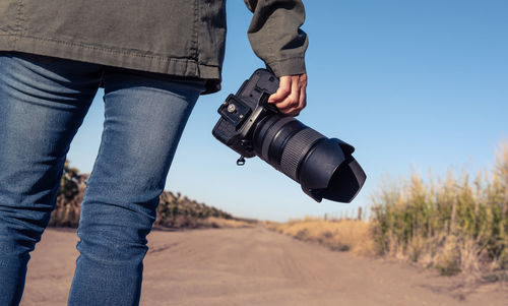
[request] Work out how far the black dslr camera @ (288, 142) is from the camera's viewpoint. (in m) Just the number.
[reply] 0.989
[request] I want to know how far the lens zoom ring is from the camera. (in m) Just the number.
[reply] 0.985
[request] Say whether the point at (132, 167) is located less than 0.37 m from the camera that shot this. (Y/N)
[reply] N.
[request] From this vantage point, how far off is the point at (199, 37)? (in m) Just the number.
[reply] 0.896
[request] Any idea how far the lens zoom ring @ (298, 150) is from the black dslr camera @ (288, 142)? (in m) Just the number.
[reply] 0.019
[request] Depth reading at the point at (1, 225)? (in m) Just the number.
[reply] 0.877
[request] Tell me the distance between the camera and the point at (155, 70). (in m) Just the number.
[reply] 0.870
